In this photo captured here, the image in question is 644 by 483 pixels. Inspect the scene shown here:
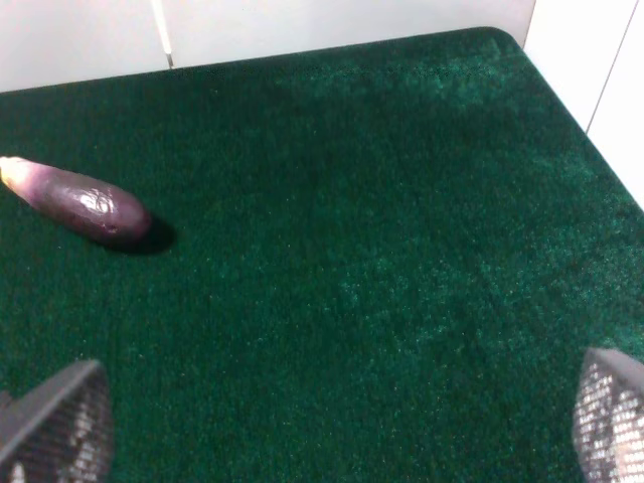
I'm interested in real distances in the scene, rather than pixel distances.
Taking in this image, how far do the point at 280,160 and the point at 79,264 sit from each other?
0.189 metres

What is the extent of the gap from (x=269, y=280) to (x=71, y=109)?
0.288m

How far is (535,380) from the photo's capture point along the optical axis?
0.411 meters

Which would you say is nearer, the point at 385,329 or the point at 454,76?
the point at 385,329

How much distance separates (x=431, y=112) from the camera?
591 millimetres

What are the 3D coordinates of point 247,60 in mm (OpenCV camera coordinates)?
(-81, -190, 648)

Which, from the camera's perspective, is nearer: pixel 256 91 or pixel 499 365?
pixel 499 365

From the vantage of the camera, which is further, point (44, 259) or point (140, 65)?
point (140, 65)

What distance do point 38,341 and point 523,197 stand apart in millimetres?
392

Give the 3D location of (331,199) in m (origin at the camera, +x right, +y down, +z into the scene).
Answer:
(0.006, -0.036, 0.518)

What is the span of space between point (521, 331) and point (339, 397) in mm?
139

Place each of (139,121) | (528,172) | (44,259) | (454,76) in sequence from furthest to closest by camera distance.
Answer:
(454,76), (139,121), (528,172), (44,259)

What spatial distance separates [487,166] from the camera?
542 millimetres

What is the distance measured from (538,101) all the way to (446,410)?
34.4 cm

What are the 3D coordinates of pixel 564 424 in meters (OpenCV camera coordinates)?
(0.151, 0.115, 0.391)

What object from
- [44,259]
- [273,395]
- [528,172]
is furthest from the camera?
[528,172]

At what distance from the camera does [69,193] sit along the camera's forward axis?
46.9 centimetres

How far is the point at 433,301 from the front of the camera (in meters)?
0.451

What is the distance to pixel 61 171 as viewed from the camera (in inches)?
19.28

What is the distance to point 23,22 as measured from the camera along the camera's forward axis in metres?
0.591

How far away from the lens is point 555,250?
0.481 metres

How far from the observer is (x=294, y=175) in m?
0.538

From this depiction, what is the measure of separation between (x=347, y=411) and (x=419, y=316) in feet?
0.293
